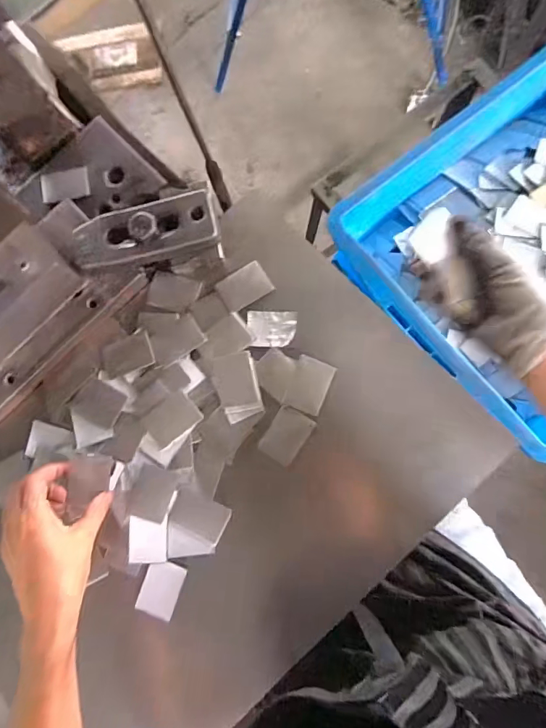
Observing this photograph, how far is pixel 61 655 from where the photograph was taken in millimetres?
309

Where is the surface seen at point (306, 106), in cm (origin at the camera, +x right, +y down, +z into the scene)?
(10.1, -77.4, 132.5)

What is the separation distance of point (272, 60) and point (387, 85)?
38.2 cm

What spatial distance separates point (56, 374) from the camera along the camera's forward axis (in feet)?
1.407

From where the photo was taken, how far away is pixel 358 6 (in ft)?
4.533

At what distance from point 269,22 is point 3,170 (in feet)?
4.171

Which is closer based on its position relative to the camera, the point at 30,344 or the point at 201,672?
the point at 30,344

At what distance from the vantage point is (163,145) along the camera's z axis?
1352 millimetres

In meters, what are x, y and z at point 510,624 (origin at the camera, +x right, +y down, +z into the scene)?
(0.209, 0.229, 0.388)

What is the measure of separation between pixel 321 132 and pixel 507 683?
132.7 centimetres

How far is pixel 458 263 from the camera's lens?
353 millimetres

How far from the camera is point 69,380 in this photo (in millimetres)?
432

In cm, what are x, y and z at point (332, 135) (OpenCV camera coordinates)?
(17.2, -66.6, 128.4)

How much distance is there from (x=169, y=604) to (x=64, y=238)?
1.169 feet

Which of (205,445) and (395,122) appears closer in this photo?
(205,445)

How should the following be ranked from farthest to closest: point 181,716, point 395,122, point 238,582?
point 395,122 > point 238,582 > point 181,716

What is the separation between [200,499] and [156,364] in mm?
132

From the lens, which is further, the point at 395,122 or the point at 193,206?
the point at 395,122

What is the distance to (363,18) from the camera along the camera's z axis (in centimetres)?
137.4

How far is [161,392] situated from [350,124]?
117.8 centimetres

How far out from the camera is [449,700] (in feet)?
0.724

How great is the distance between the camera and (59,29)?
1616 millimetres

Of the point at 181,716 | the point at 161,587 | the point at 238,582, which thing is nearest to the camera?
the point at 161,587
